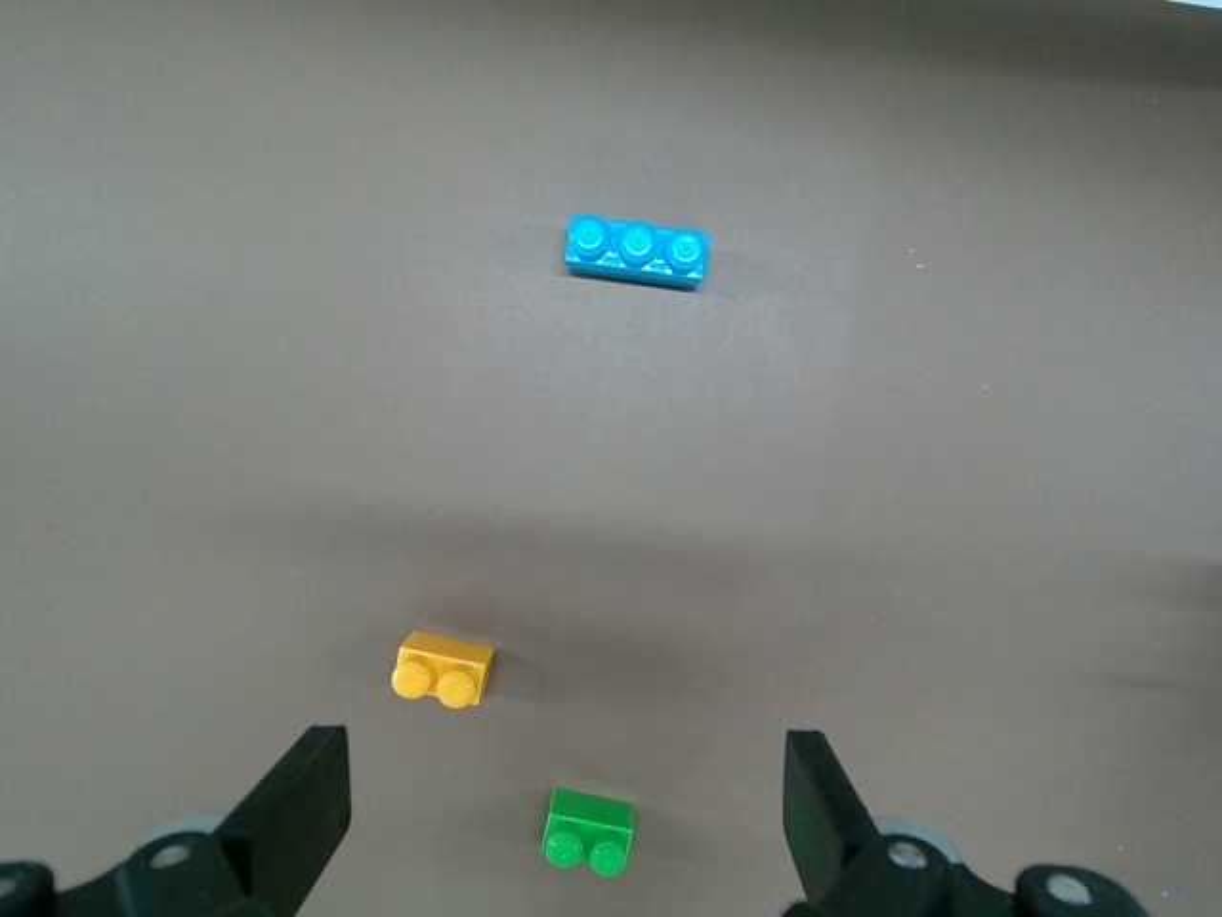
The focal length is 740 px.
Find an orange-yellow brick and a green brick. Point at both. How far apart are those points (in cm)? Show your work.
Orange-yellow brick: at (443, 671), depth: about 51.8 cm
Green brick: at (590, 833), depth: about 52.9 cm
Offset in the image plane: about 15.8 cm
Depth offset = 52.9 - 51.8 = 1.1 cm
Distance = sqrt(offset in the image plane^2 + depth offset^2) = sqrt(15.8^2 + 1.1^2) = 15.8 cm
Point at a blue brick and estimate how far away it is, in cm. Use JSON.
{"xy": [634, 249], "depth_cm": 48.2}
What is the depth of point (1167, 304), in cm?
54.6
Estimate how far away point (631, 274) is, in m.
0.51
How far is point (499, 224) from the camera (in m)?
0.53
